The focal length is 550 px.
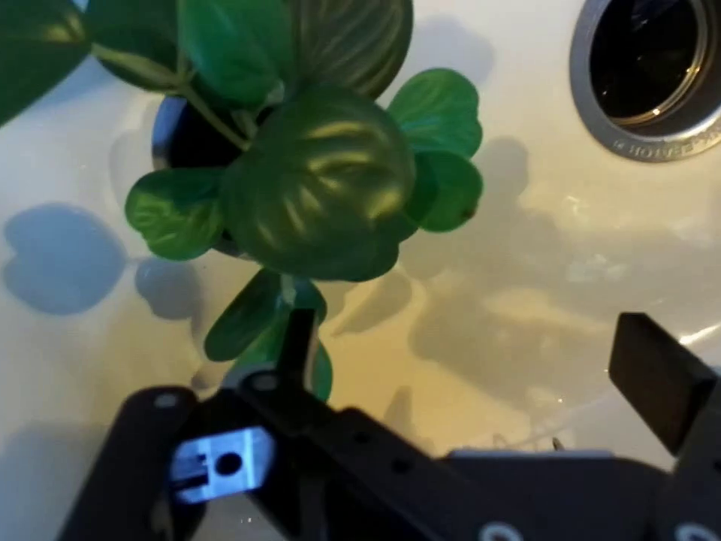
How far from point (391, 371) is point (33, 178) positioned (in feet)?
0.680

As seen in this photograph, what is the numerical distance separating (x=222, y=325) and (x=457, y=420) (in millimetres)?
203

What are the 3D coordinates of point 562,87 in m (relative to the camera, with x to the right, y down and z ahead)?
(0.101, -0.092, 0.277)

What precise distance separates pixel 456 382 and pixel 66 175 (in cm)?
23.5

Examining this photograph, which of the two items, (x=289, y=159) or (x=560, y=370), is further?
(x=560, y=370)

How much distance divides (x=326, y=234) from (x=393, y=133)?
0.099 ft

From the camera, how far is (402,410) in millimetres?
333

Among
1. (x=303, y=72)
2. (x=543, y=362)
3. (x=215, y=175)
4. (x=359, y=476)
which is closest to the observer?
(x=359, y=476)

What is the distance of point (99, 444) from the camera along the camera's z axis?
0.881ft

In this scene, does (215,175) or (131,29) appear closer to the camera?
(131,29)

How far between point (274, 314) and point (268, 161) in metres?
0.055

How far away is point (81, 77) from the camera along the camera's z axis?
0.775 ft

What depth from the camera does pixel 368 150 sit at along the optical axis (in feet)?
0.438

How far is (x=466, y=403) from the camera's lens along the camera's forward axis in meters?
0.338

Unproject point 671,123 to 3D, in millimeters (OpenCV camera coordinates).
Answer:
(169, -80, 301)

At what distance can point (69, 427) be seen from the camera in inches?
9.93

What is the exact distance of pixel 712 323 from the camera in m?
0.335

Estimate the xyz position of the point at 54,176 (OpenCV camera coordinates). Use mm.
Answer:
(-139, -43, 250)

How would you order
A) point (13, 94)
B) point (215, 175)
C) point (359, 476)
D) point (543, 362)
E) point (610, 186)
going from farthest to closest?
point (543, 362)
point (610, 186)
point (215, 175)
point (13, 94)
point (359, 476)

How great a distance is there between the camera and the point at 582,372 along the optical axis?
34.0 centimetres

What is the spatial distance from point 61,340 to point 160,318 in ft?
0.150

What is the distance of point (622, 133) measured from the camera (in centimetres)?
29.5

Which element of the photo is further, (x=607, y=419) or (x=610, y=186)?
(x=607, y=419)
